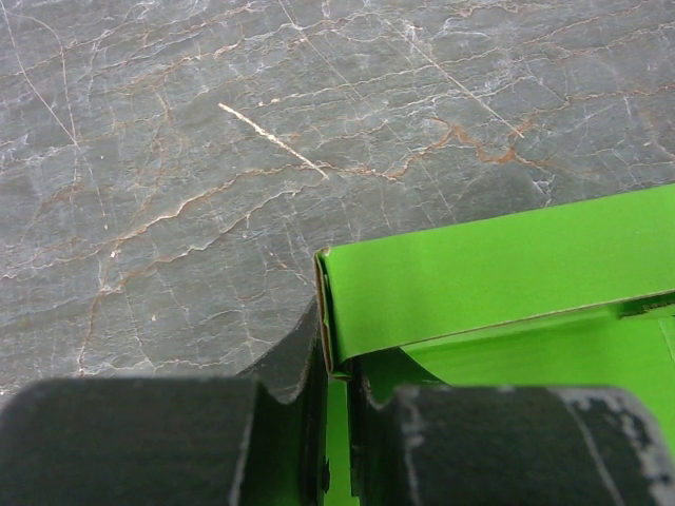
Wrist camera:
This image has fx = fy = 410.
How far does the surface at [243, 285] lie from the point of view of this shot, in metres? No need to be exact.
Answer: Approximately 0.18 metres.
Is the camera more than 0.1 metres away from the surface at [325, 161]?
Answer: Yes.
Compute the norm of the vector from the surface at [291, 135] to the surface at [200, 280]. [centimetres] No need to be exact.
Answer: Approximately 8 centimetres.
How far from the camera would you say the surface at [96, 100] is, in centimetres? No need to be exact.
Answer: Approximately 21 centimetres.
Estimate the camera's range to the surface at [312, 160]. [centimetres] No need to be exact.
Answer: Approximately 19 centimetres.
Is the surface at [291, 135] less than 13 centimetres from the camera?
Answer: No.
